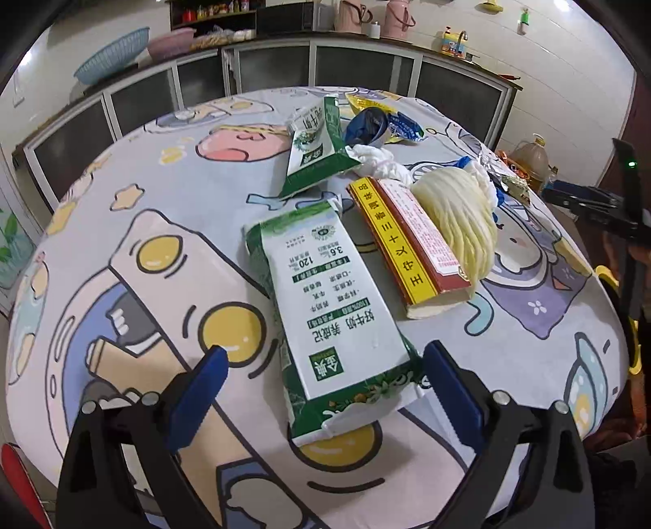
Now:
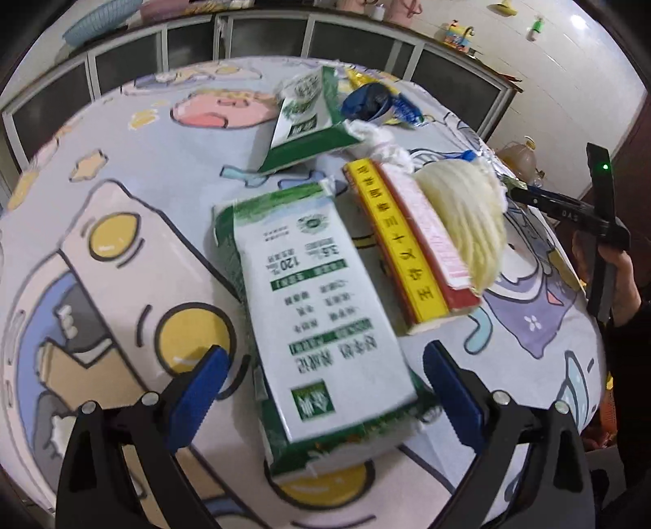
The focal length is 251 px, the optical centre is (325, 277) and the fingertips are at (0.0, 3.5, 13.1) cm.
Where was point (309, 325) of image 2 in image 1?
[321, 306]
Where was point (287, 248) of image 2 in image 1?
[304, 251]
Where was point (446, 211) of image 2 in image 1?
[438, 213]
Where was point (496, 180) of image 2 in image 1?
[487, 181]
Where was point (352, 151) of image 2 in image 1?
[357, 172]
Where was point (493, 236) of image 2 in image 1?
[482, 229]
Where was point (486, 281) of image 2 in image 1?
[478, 269]
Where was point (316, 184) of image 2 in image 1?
[325, 202]
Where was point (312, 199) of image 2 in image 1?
[322, 214]
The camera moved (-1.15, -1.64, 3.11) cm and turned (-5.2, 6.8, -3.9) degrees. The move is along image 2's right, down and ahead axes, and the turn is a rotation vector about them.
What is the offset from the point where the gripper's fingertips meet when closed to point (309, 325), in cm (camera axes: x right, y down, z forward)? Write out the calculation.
Match in image 1: (321, 306)
Lens distortion: small
With the camera's turn undone = (321, 306) rotated by (5.2, -6.8, 3.9) degrees = (290, 282)
Parallax in y = 282 − 325 = -43 px
Pixels from centre = 282 − 277 = 5 px
Depth = (focal length × move down − pixels from centre × move ahead) ÷ parallax = (251 × (-1.64) − 5 × 3.11) ÷ (-43) = (-411.64 − 15.55) ÷ (-43) = -427.19 ÷ (-43) = 9.9 cm
Right of the camera = (x − centre x) × depth ÷ focal length = (309 − 325) × 9.9 ÷ 251 = -0.6 cm
Down from the camera = (y − centre y) × depth ÷ focal length = (325 − 277) × 9.9 ÷ 251 = 1.9 cm
From the fingertips = (right, down, depth) − fingertips = (-0.6, 1.9, 9.9) − (0.0, 3.5, 13.1) = (-0.6, -1.6, -3.2) cm
Between the fingers? no
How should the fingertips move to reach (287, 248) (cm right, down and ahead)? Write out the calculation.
Match in image 1: (304, 251)
Lens distortion: too large to triangulate
Depth by eye ≈ 11.3 cm
Right of the camera = (x − centre x) × depth ÷ focal length = (287 − 325) × 11.3 ÷ 251 = -1.7 cm
Down from the camera = (y − centre y) × depth ÷ focal length = (248 − 277) × 11.3 ÷ 251 = -1.3 cm
From the fingertips = (right, down, depth) − fingertips = (-1.7, -1.3, 11.3) − (0.0, 3.5, 13.1) = (-1.7, -4.8, -1.8) cm
Between the fingers? no
